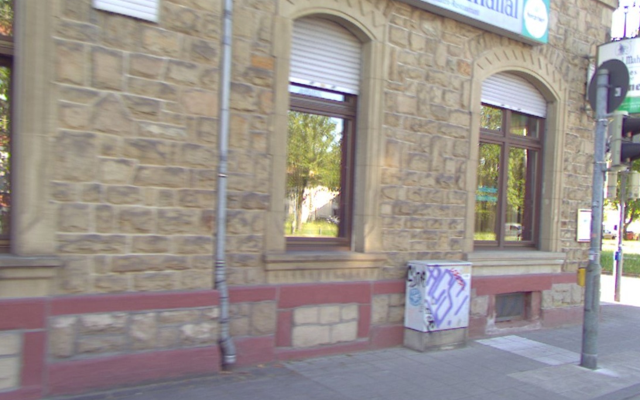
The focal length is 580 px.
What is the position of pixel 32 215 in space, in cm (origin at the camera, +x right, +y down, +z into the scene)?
(-224, 12, 442)

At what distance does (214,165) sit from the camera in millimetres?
5390

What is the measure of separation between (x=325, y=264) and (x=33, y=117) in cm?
320

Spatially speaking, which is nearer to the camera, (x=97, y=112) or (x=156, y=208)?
(x=97, y=112)

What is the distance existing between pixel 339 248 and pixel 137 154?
253 centimetres

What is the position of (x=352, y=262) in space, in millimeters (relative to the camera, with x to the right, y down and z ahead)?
(355, 672, 6511)

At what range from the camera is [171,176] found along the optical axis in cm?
508

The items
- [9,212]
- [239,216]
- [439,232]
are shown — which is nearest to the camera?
[9,212]

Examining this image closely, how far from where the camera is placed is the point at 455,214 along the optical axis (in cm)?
761

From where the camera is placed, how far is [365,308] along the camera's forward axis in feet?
21.8

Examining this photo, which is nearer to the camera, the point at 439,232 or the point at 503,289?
the point at 439,232

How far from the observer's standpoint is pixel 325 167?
6.95 m

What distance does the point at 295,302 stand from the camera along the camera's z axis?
19.9 feet

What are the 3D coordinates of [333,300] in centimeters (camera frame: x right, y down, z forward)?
(15, 106, 634)

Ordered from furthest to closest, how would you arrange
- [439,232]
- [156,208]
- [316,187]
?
1. [439,232]
2. [316,187]
3. [156,208]

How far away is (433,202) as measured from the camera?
7.36 metres

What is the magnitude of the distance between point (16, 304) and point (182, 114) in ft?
6.68

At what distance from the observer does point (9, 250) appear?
4.38m

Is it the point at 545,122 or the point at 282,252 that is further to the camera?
the point at 545,122

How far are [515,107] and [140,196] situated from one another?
6.32 metres

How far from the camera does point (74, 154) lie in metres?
4.57

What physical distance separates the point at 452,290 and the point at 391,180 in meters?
1.47

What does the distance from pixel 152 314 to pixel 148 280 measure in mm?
288
